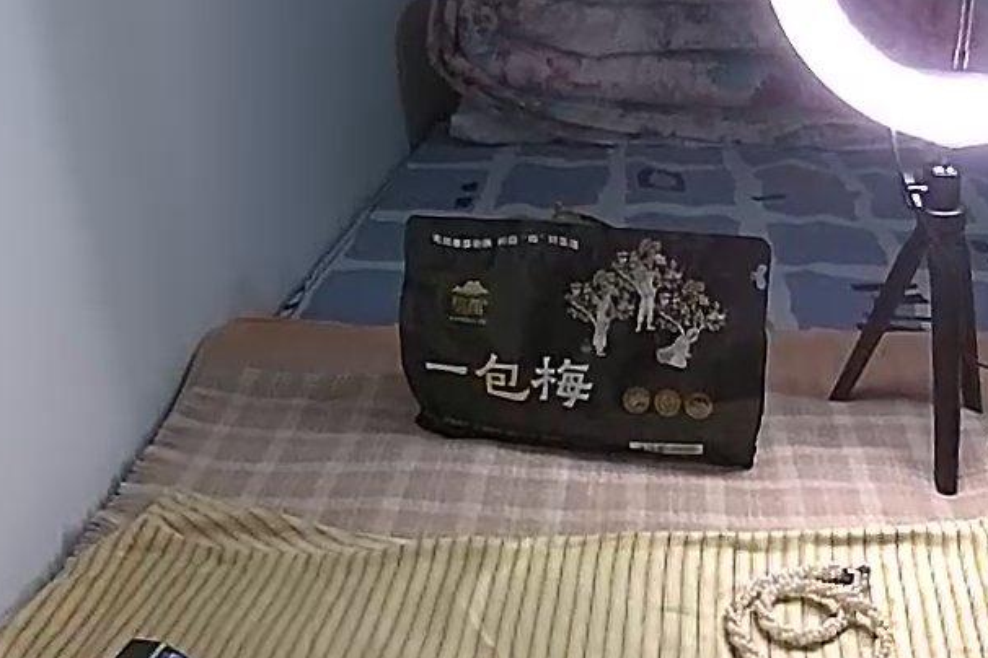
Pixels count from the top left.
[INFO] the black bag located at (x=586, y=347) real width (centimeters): 14.6
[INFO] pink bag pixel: No pink bag in view.
